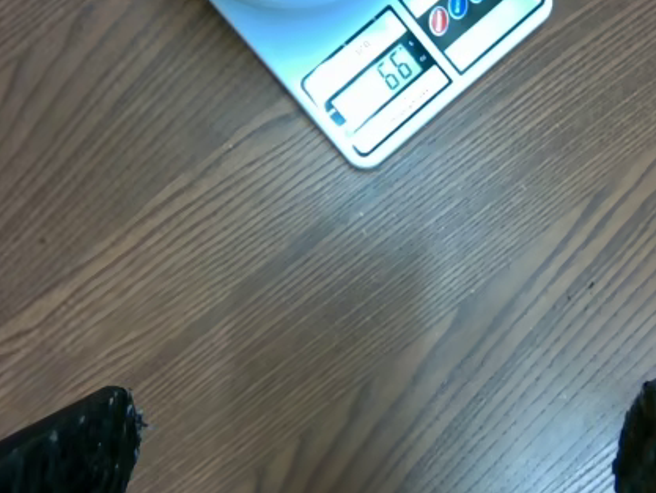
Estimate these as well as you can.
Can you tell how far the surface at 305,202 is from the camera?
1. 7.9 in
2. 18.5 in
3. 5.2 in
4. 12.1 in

4

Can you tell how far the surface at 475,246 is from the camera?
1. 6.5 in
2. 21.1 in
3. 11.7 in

3

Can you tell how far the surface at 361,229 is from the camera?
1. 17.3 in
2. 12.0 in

2

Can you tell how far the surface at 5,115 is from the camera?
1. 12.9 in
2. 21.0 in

1

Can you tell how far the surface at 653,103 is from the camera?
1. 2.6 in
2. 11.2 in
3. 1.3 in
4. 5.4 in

2

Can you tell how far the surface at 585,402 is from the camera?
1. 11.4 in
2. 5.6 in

1

